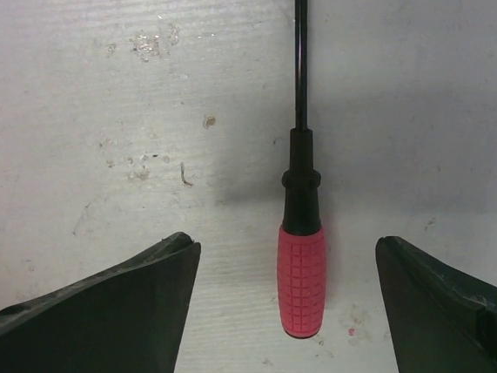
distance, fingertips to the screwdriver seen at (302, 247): 1.0cm
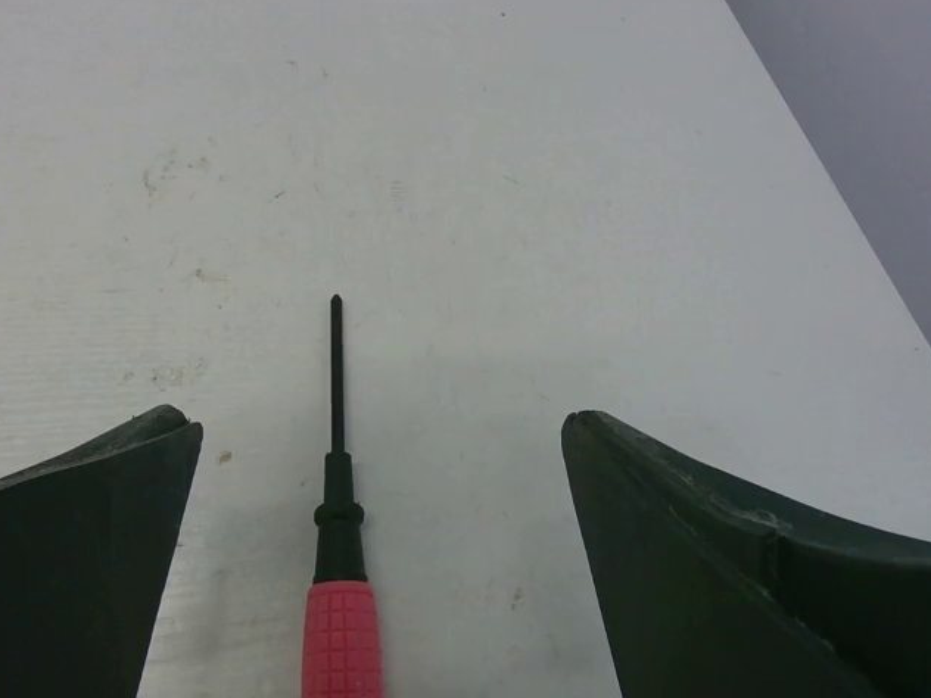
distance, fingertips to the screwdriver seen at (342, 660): 7.0cm
